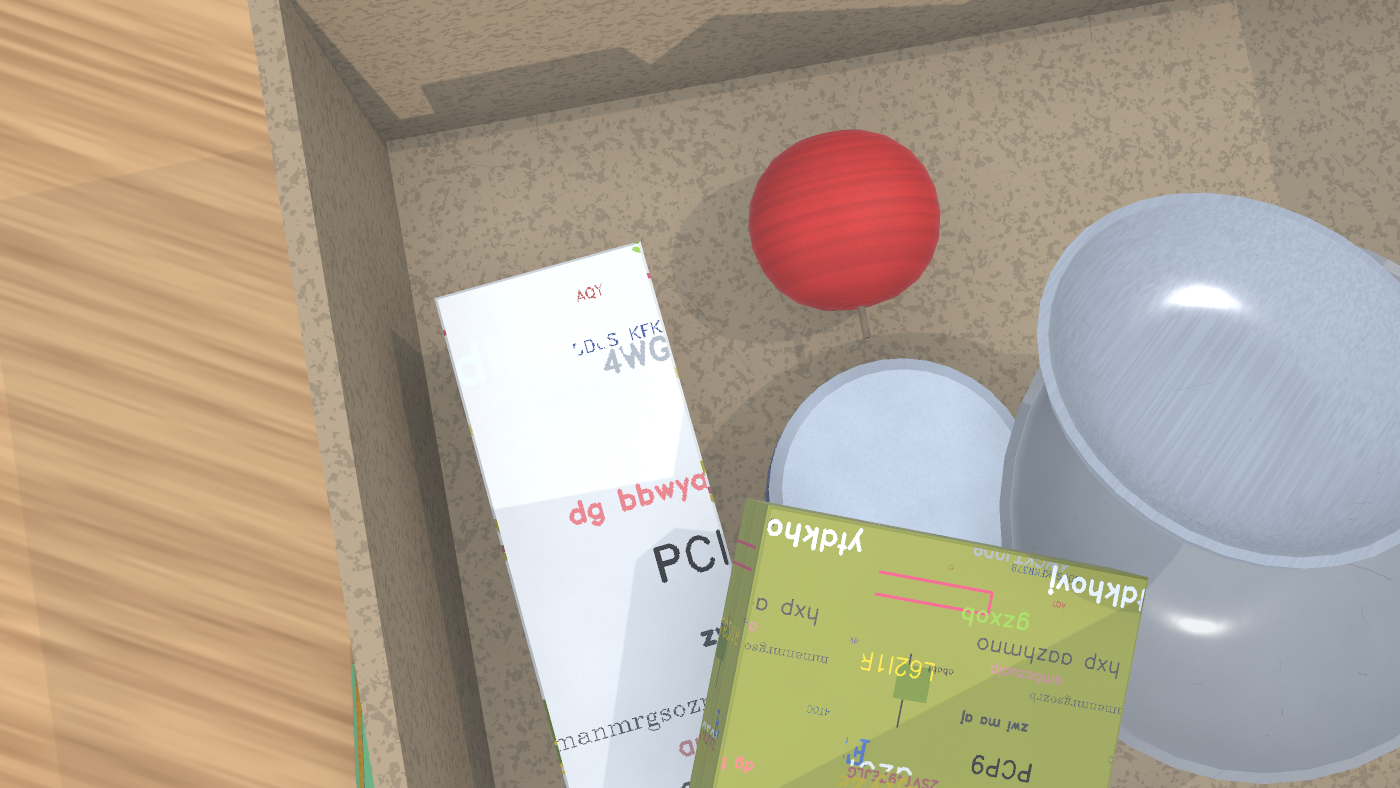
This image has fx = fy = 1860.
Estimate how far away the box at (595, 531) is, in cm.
52.3
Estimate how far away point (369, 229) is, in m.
0.553
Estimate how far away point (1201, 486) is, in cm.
48.7
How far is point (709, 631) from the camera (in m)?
0.522
